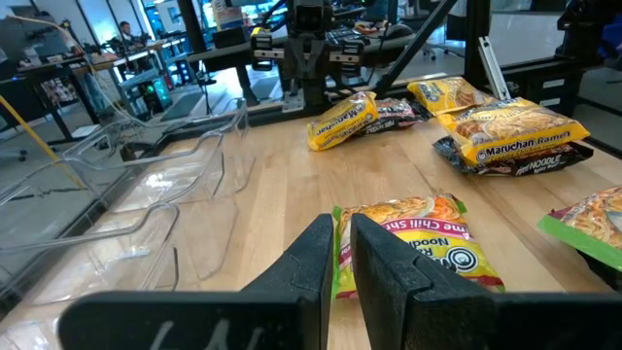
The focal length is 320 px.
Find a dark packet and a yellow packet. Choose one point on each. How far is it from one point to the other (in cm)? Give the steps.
Dark packet: pixel (402, 113), depth ≈ 57.5 cm
Yellow packet: pixel (353, 113), depth ≈ 53.1 cm
Gap across the image ≈ 9.7 cm
Depth gap = 57.5 − 53.1 = 4.4 cm
Total distance = √(gap across the image² + depth gap²) = √(9.7² + 4.4²) = 10.7 cm
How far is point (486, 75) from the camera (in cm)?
66.9
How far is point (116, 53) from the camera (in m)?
3.815
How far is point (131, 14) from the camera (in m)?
4.313
